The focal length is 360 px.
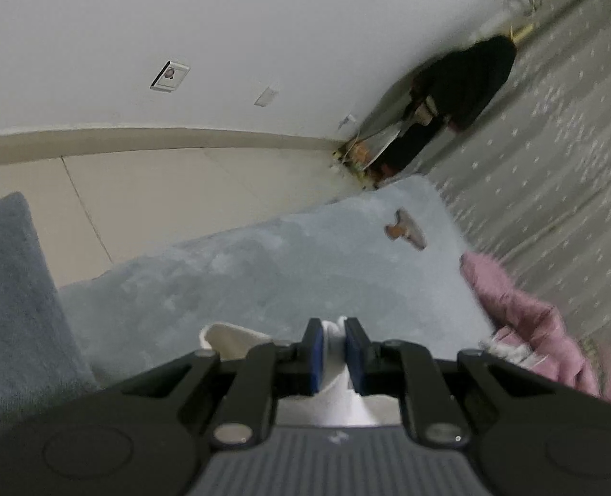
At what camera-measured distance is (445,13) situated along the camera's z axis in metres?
1.509

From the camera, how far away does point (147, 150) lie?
1039mm

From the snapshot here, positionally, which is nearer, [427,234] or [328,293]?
[328,293]

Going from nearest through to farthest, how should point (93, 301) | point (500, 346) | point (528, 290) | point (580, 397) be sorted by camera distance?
1. point (580, 397)
2. point (93, 301)
3. point (500, 346)
4. point (528, 290)

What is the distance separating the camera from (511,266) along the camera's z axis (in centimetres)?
220.1

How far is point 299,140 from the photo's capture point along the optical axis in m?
1.864

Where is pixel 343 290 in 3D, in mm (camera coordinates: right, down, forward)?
(50, 57, 475)

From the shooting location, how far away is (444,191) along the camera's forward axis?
2312 millimetres

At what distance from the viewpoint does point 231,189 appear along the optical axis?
125.8 cm

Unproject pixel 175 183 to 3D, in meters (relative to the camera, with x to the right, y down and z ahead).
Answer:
(-0.412, -0.200, 1.054)

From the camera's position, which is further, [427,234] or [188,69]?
[427,234]

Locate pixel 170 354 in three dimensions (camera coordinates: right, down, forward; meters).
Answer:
(-0.100, 0.077, 0.240)

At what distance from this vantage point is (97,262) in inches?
27.77

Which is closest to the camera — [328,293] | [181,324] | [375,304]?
[181,324]

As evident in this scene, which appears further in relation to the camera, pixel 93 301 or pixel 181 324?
pixel 181 324

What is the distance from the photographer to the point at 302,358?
9.8 cm

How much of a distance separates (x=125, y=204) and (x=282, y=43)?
72.3cm

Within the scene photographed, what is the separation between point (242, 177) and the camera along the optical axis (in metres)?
1.360

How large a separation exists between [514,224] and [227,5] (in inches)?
87.03

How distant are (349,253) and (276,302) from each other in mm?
223

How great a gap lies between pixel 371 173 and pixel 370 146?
0.634ft

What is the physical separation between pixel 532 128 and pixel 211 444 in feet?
8.448

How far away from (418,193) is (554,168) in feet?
4.794
